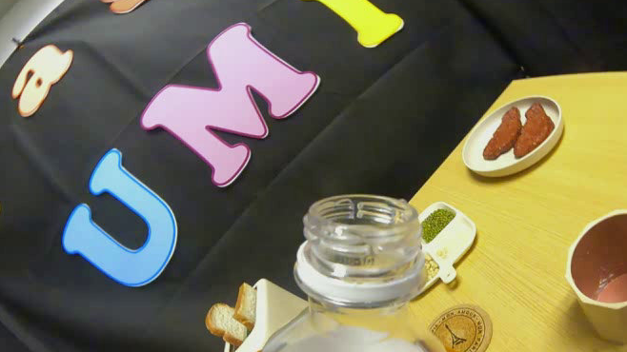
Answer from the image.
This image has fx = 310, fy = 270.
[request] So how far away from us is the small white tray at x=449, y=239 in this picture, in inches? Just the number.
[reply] 16.4
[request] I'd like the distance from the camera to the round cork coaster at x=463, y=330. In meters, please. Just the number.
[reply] 0.266
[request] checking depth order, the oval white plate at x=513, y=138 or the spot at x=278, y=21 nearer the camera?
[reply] oval white plate at x=513, y=138
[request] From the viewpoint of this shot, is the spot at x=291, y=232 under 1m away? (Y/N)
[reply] Y.
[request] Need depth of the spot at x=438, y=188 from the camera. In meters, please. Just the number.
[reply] 0.581
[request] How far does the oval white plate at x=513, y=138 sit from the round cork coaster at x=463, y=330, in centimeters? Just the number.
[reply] 39.0
